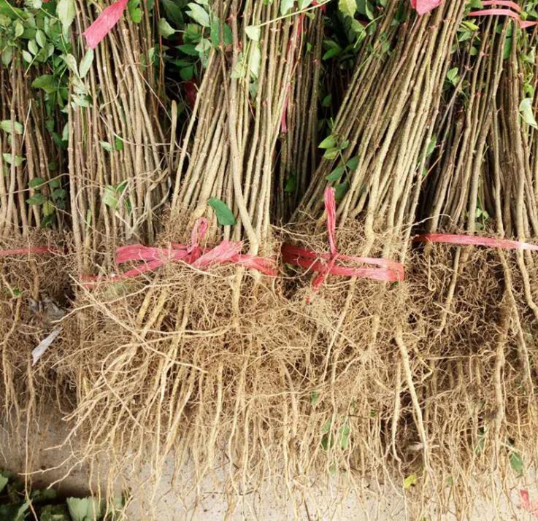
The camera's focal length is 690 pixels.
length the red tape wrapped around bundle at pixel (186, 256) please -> Around 22.1 centimeters long.
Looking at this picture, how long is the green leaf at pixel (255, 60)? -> Best guess, 4.2 centimeters.
